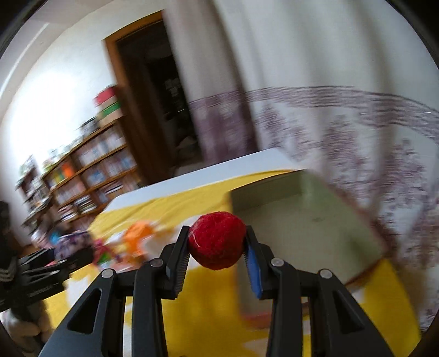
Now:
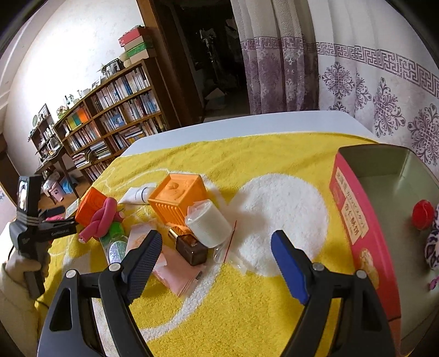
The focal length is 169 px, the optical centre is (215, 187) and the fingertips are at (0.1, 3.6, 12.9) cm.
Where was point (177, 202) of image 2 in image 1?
[135, 237]
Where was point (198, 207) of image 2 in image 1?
[145, 238]
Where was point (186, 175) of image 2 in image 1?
[147, 221]
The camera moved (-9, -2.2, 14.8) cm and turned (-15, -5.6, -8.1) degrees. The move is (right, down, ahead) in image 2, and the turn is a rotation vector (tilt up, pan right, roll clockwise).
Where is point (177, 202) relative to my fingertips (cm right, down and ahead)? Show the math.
Same point in image 1: (135, 237)
Lens distortion: too large to triangulate
Estimated depth ≈ 18.2 cm
Right of the camera ≈ -4.3 cm
Down from the camera ≈ 1.6 cm
From the fingertips = (right, down, depth) - fingertips = (-4.3, 1.6, 18.2) - (0.1, 3.6, 12.9) = (-4.4, -2.0, 5.3) cm
Would the fingertips close on that exact spot? no
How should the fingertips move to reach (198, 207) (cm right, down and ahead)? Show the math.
Same point in image 1: (145, 238)
Lens distortion: too large to triangulate
Estimated depth ≈ 17.2 cm
Right of the camera = (x - centre x) · depth / focal length = (198 - 215) · 17.2 / 169 = -1.7 cm
Down from the camera = (y - centre y) · depth / focal length = (207 - 187) · 17.2 / 169 = 2.0 cm
From the fingertips = (right, down, depth) - fingertips = (-1.7, 2.0, 17.2) - (0.1, 3.6, 12.9) = (-1.8, -1.6, 4.3) cm
Would the fingertips close on that exact spot? no
